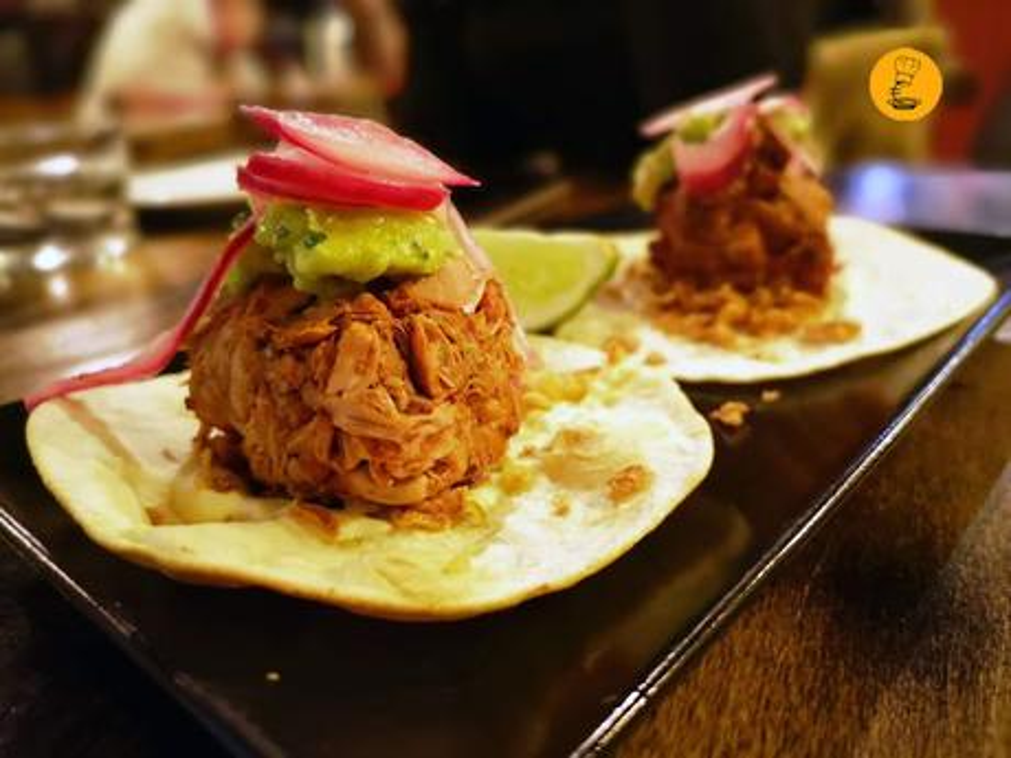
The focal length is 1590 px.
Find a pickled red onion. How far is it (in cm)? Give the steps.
Location: (359, 146)
Opposite edges: (242, 110), (478, 183)
Apparent size = sqrt((478 - 242)**2 + (183 - 110)**2) = 247 px
Real size ~ 4.4 cm
Distance from the camera = focal length * real size / apparent size = 1590 * 4.4 / 247 = 28.3 cm
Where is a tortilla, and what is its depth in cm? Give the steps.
Location: (363, 556)
Opposite edges: (67, 504), (706, 471)
Apparent size = sqrt((706 - 67)**2 + (504 - 471)**2) = 640 px
Real size ~ 11.7 cm
Distance from the camera = focal length * real size / apparent size = 1590 * 11.7 / 640 = 29.1 cm
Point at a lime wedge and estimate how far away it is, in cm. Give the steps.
Location: (548, 271)
Opposite edges: (478, 242), (607, 277)
Apparent size = sqrt((607 - 478)**2 + (277 - 242)**2) = 134 px
Real size ~ 3.4 cm
Distance from the camera = focal length * real size / apparent size = 1590 * 3.4 / 134 = 40.3 cm
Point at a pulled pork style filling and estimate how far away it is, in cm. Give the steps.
Location: (354, 394)
Opposite edges: (192, 389), (517, 398)
Apparent size = sqrt((517 - 192)**2 + (398 - 389)**2) = 325 px
Real size ~ 5.8 cm
Distance from the camera = focal length * real size / apparent size = 1590 * 5.8 / 325 = 28.4 cm
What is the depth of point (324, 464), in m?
0.283
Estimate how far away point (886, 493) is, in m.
0.320
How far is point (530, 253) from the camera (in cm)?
40.0
